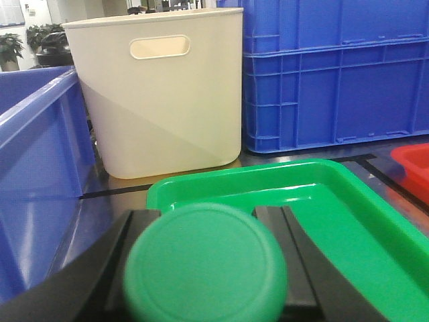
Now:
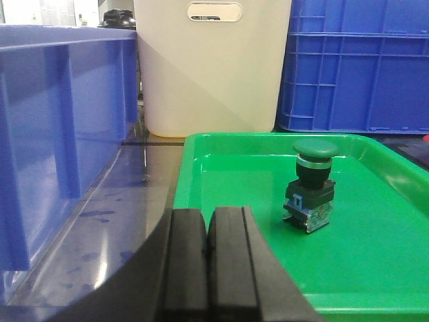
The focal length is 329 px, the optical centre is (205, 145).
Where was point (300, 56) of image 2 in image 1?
[258, 77]
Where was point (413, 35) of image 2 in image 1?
[372, 42]
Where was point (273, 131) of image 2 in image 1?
[241, 155]
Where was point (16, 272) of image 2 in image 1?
out of view
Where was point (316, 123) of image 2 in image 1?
[283, 142]
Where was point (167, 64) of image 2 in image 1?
[117, 107]
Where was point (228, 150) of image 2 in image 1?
[194, 194]
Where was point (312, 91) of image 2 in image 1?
[274, 111]
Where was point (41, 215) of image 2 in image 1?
out of view
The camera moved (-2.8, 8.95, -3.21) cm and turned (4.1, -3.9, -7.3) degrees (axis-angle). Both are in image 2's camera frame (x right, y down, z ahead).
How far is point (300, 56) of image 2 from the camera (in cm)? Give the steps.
Same point in image 1: (258, 77)
Lens distortion: small
With the camera's turn undone = (258, 77) rotated by (-4.1, 3.9, 7.3) degrees = (287, 109)
Shift in y = 109 - 56 = 53 px
Pixels from centre = 109 - 145 = -36 px
Depth = (focal length × move down - pixels from centre × move ahead) / shift = (329 × 8.95 - (-36) × (-3.21)) / 53 = (2944.55 - 115.56) / 53 = 2828.99 / 53 = 53.4 cm
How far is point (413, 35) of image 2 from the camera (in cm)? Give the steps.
Same point in image 1: (372, 42)
Lens distortion: small
With the camera's turn undone = (372, 42) rotated by (-4.1, 3.9, 7.3) degrees = (409, 88)
Shift in y = 88 - 35 = 53 px
Pixels from centre = 88 - 145 = -57 px
Depth = (focal length × move down - pixels from centre × move ahead) / shift = (329 × 8.95 - (-57) × (-3.21)) / 53 = (2944.55 - 182.97) / 53 = 2761.58 / 53 = 52.1 cm
